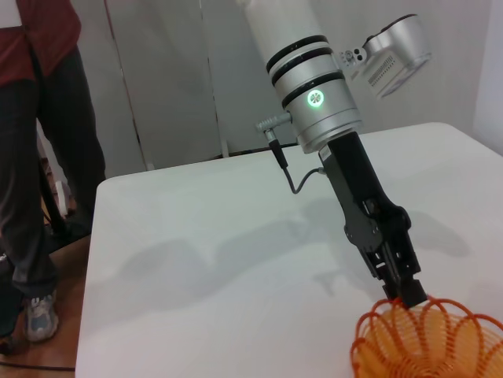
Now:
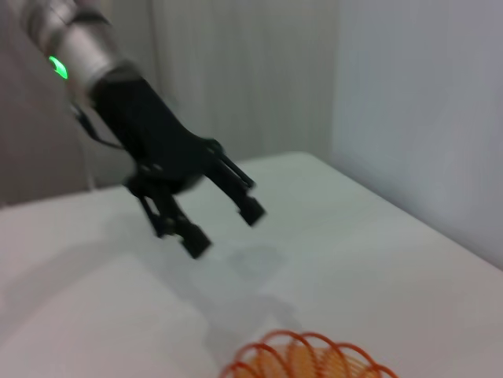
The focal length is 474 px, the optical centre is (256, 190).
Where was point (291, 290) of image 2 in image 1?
[424, 260]
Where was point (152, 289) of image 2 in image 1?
[290, 246]
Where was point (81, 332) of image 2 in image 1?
[230, 277]
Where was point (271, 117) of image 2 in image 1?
[409, 86]
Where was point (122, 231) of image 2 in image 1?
[263, 192]
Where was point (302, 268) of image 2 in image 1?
[438, 240]
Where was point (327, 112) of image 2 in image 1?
[473, 80]
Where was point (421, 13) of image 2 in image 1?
out of view
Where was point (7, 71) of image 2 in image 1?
[158, 43]
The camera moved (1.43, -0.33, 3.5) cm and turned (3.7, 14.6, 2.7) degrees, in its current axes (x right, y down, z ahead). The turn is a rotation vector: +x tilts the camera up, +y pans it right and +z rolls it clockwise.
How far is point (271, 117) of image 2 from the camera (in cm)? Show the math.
Same point in image 1: (409, 86)
Lens distortion: small
Corrected for the turn = (409, 86) rotated by (-3.7, -14.6, -2.7) degrees = (278, 118)
Disparity in x = 278 - 271 = 7 px, too small to triangulate
Estimated depth ≈ 110.4 cm
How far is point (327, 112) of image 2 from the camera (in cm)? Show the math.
Same point in image 1: (473, 80)
Lens distortion: small
Corrected for the turn = (473, 80) rotated by (-3.7, -14.6, -2.7) degrees = (334, 112)
Disparity in x = 334 - 327 = 7 px, too small to triangulate
Estimated depth ≈ 88.6 cm
